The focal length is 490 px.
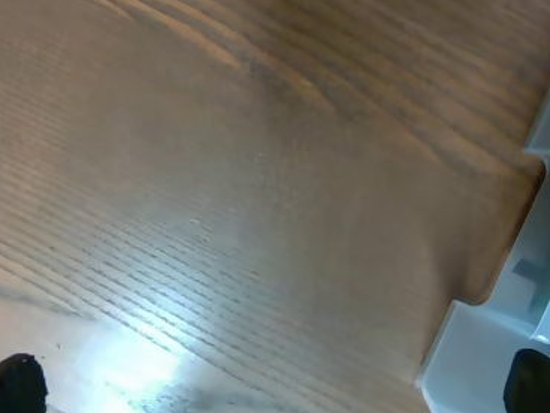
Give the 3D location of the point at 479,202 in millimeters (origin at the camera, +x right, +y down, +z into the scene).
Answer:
(130, -2, 311)

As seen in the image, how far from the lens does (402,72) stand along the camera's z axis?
30.2cm

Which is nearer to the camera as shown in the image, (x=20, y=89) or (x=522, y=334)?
(x=522, y=334)

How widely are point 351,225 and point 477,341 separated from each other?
98 mm

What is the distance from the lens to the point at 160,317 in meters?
0.307

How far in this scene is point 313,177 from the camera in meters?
0.305

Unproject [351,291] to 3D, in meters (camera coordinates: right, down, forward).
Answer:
(0.049, 0.054, 0.311)

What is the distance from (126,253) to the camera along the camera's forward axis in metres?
0.303

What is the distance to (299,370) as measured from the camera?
1.029ft

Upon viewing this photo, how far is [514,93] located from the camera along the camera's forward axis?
12.08 inches

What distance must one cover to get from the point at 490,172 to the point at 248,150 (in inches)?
6.06

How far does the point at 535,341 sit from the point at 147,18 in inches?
10.67

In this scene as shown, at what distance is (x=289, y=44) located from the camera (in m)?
0.298

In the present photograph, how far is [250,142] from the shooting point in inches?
11.86

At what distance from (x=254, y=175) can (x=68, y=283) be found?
136 mm

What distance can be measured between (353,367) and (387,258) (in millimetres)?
74

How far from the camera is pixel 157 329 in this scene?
30.7cm

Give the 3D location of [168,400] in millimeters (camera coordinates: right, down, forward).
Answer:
(-69, 125, 311)

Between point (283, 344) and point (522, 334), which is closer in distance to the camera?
point (522, 334)

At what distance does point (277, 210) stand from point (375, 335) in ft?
0.339

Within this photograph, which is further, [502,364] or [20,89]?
[20,89]
